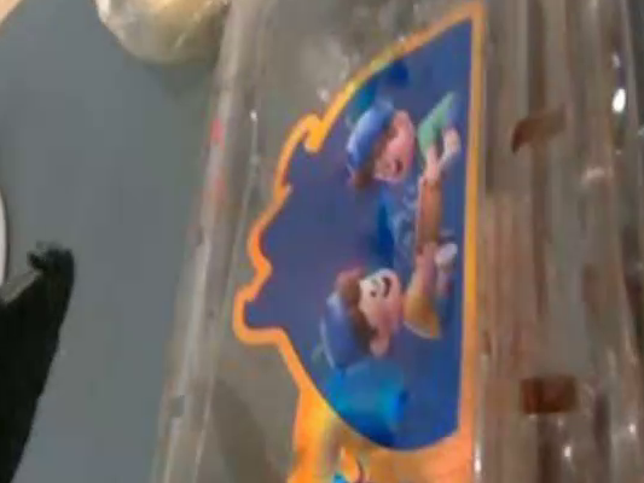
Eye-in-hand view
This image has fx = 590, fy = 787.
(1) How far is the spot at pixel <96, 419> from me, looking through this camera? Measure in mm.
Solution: Approx. 212 millimetres
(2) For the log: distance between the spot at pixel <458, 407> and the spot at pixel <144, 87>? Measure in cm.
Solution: Approx. 19 centimetres
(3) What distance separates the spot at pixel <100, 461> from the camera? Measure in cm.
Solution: Approx. 20 centimetres
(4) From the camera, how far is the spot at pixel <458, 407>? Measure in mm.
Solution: Approx. 109 millimetres
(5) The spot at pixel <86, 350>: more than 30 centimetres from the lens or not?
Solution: No
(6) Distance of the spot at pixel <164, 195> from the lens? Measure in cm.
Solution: Approx. 22 centimetres
